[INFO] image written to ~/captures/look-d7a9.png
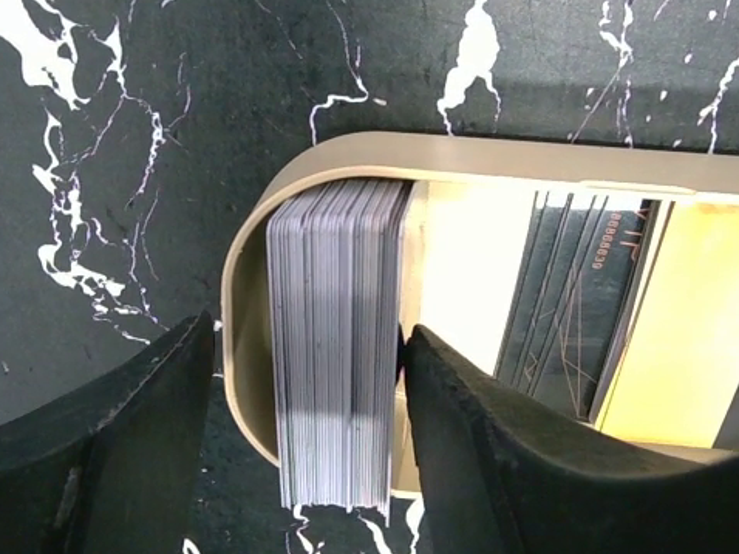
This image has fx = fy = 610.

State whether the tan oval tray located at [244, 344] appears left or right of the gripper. Left.
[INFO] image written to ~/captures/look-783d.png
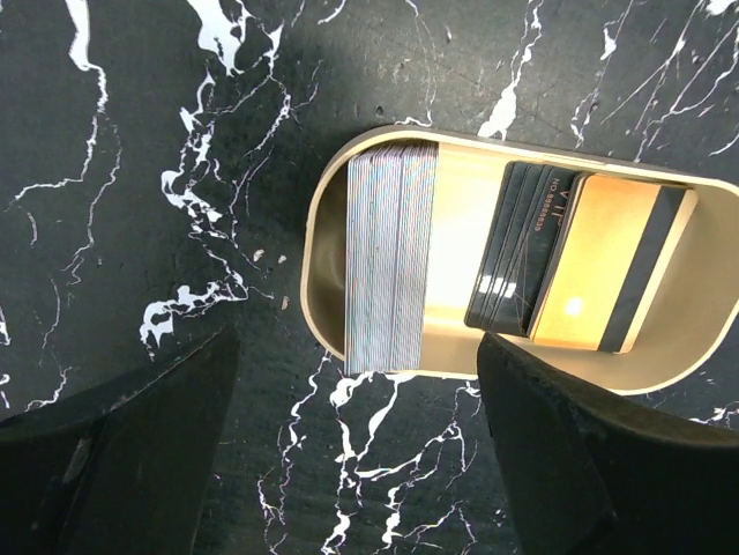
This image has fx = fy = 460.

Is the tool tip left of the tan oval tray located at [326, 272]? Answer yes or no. No.
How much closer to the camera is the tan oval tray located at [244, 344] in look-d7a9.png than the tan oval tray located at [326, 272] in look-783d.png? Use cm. 5 centimeters.
